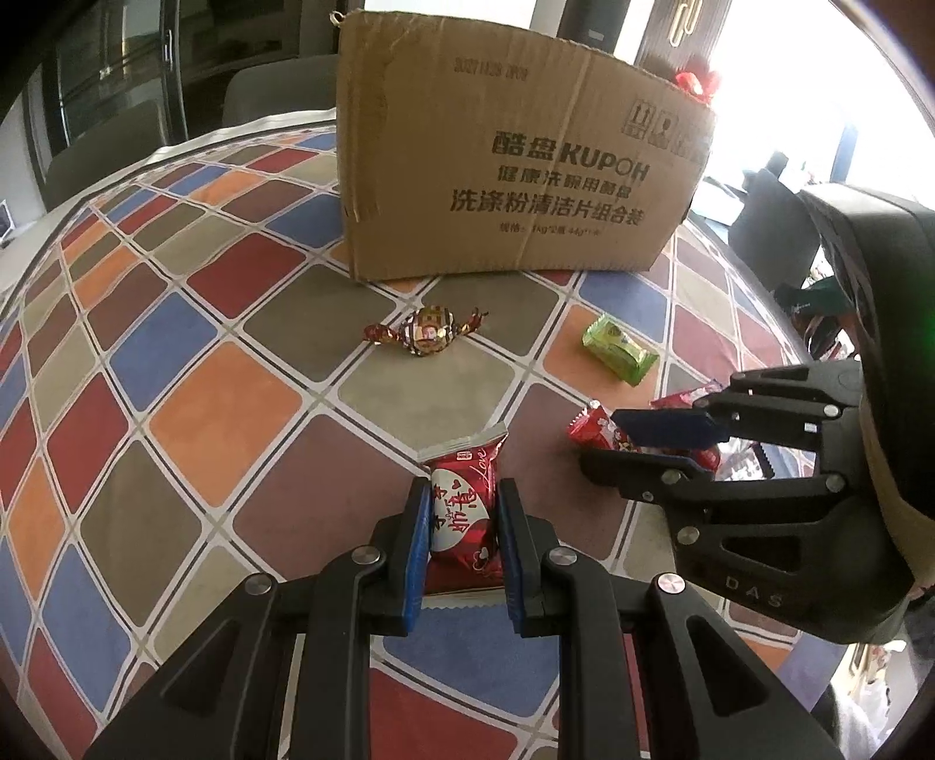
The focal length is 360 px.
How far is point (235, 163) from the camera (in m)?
0.294
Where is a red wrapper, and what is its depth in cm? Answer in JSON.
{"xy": [462, 465], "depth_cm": 11.7}
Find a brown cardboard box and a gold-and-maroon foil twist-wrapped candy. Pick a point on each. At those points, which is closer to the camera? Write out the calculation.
Brown cardboard box: at (491, 146), depth ≈ 13.8 cm
Gold-and-maroon foil twist-wrapped candy: at (430, 328), depth ≈ 16.7 cm
Compare the depths: 13.8 < 16.7
Closer to the camera: brown cardboard box
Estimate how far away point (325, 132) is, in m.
0.358
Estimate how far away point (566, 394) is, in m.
0.180
